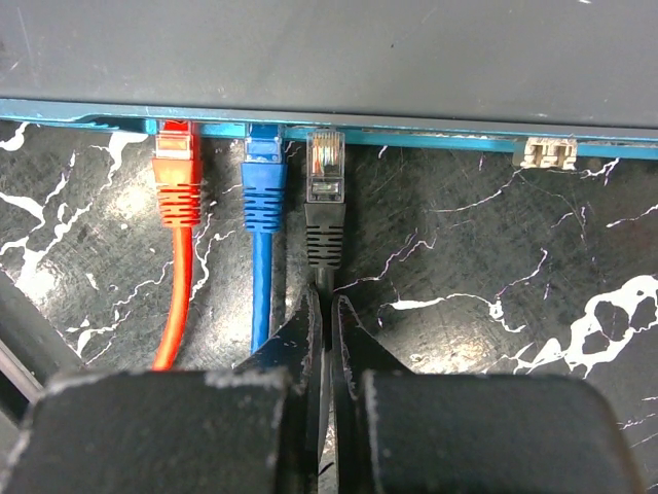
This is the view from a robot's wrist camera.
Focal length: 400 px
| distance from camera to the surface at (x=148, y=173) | 147 mm |
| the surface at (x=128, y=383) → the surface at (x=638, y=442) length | 198 mm |
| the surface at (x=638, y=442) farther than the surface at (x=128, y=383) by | 125 mm |
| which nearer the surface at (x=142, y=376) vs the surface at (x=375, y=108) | the surface at (x=142, y=376) |
